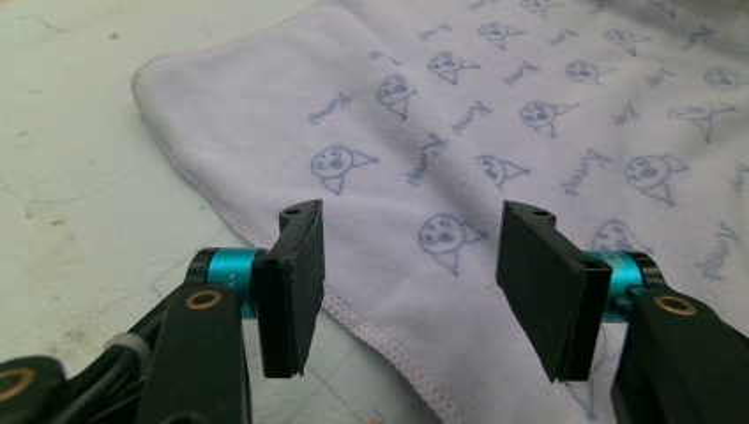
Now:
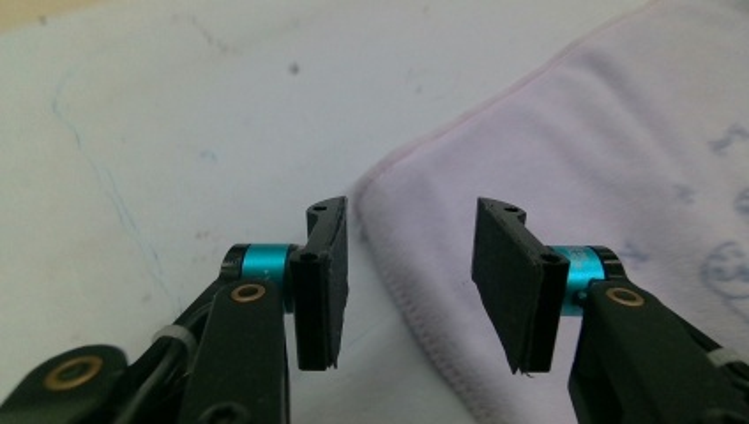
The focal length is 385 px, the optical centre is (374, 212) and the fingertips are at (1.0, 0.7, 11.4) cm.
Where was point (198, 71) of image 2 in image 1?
[35, 46]
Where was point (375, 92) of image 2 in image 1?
[174, 42]
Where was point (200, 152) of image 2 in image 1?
[29, 90]
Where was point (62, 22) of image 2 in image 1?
out of view
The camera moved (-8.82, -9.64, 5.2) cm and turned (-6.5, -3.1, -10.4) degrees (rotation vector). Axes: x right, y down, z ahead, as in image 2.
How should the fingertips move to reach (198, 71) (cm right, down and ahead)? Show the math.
In image 1: (35, 46)
Lens distortion: small
With the camera's turn undone = (35, 46) rotated by (6.5, 3.1, 10.4) degrees = (89, -59)
Shift in y = -59 − 71 = -130 px
Pixels from centre = -59 − 212 = -271 px
Depth = (focal length × move down − pixels from centre × move ahead) / shift = (385 × (-9.64) − (-271) × 5.2) / (-130) = (-3711.4 − (-1409.2)) / (-130) = -2302.2 / (-130) = 17.7 cm
Right of the camera = (x − centre x) × depth / focal length = (198 − 374) × 17.7 / 385 = -8.1 cm
Down from the camera = (y − centre y) × depth / focal length = (71 − 212) × 17.7 / 385 = -6.5 cm
Offset = (right, down, depth) − fingertips = (-8.1, -6.5, 17.7) − (1.0, 0.7, 11.4) = (-9.1, -7.2, 6.3) cm
Would closing now pinch that exact spot? no
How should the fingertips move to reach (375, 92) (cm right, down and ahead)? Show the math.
In image 1: (174, 42)
Lens distortion: small
With the camera's turn undone = (174, 42) rotated by (6.5, 3.1, 10.4) degrees = (227, -42)
Shift in x = 227 − 375 = -148 px
Pixels from centre = 227 − 374 = -147 px
Depth = (focal length × move right − pixels from centre × move ahead) / shift = (385 × (-8.82) − (-147) × 5.2) / (-148) = (-3395.7 − (-764.4)) / (-148) = -2631.3 / (-148) = 17.8 cm
Right of the camera = (x − centre x) × depth / focal length = (375 − 374) × 17.8 / 385 = 0.0 cm
Down from the camera = (y − centre y) × depth / focal length = (92 − 212) × 17.8 / 385 = -5.5 cm
Offset = (right, down, depth) − fingertips = (0.0, -5.5, 17.8) − (1.0, 0.7, 11.4) = (-1.0, -6.2, 6.4) cm
Would closing now pinch that exact spot? no
